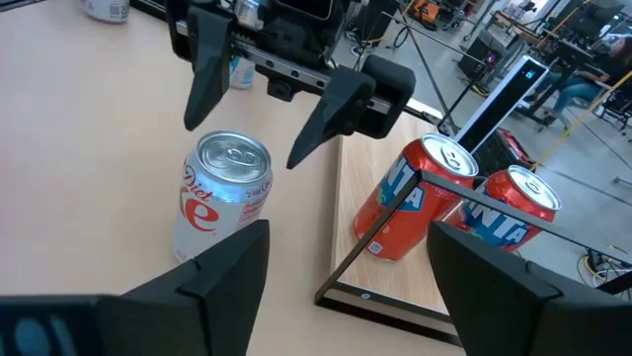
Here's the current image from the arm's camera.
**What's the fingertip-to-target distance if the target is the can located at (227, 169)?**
0.134 m

